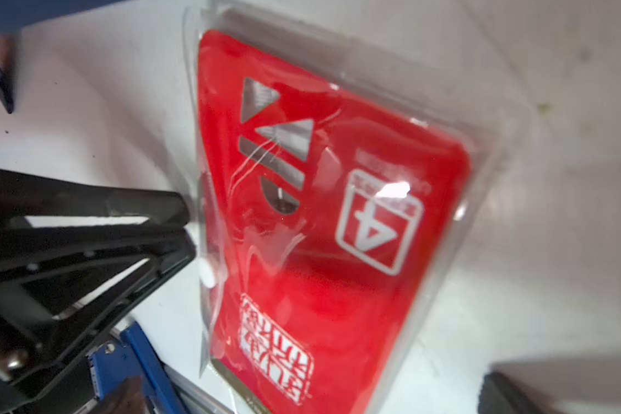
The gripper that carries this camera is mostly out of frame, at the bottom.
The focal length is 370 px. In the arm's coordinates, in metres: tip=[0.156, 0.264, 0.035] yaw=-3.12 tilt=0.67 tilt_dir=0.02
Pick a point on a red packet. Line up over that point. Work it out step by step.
Red packet: pixel (339, 182)
Going straight down, the gripper lands at: (373, 336)
Error right in the picture: about -0.012 m
Error up in the picture: about 0.044 m
Picture right, in the arm's axes = (cos(yaw), sin(yaw)) = (cos(-3.12), sin(-3.12)) = (-1.000, -0.022)
Picture up, in the arm's axes = (-sin(yaw), cos(yaw)) = (0.022, -1.000)
Move = error right * picture right + error up * picture up = -0.012 * (-1.000, -0.022) + 0.044 * (0.022, -1.000) = (0.013, -0.044) m
New position = tip + move = (0.156, 0.264) + (0.013, -0.044) = (0.169, 0.220) m
Distance to move = sqrt(0.013^2 + (-0.044)^2) = 0.046 m
Already lined up (within 0.02 m)? 0.046 >= 0.02, so no
